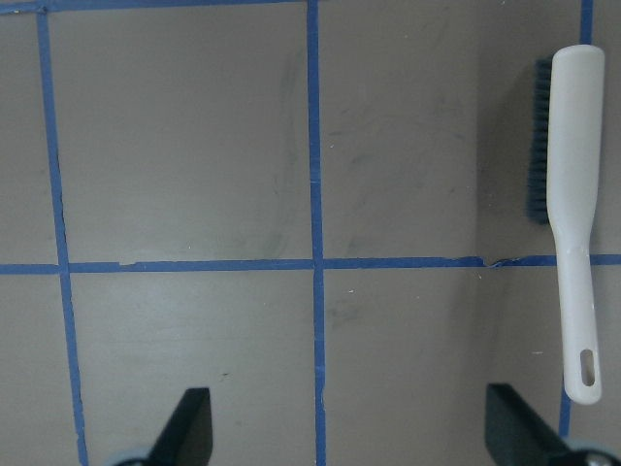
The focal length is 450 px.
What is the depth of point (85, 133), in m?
0.414
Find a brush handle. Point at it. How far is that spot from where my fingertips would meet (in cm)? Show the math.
Where the fingertips would meet: at (346, 398), depth ≈ 16.0 cm
Brush handle: at (576, 89), depth ≈ 34.4 cm
Ahead = object depth - fingertip depth = 34.4 - 16.0 = 18.4 cm
Right of the fingertips ≈ 19.0 cm
Down from the fingertips ≈ -16.8 cm
Distance = √(ahead² + right² + down²) = √(18.4² + 19.0² + (-16.8)²) = 31.3 cm
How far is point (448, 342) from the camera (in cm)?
43.2
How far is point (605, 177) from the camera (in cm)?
40.6
